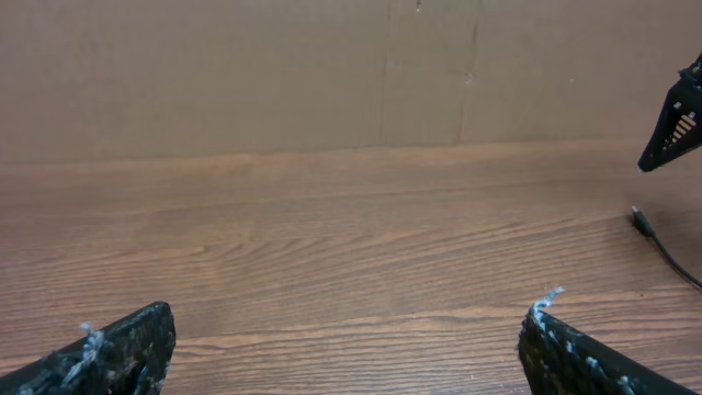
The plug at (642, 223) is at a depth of 42.1 cm.
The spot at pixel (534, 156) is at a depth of 60.2 cm.
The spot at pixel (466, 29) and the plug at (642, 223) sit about 36.6 cm from each other.
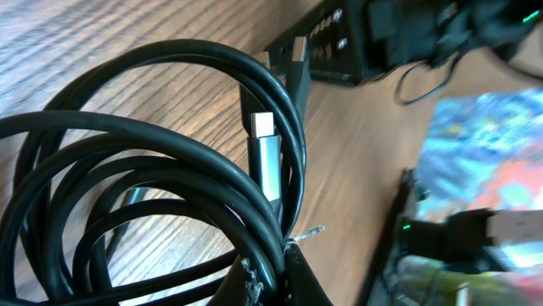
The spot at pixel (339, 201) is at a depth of 38.1 cm.
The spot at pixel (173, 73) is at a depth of 20.2 cm.
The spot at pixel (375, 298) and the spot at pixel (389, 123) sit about 29.6 cm from each other.
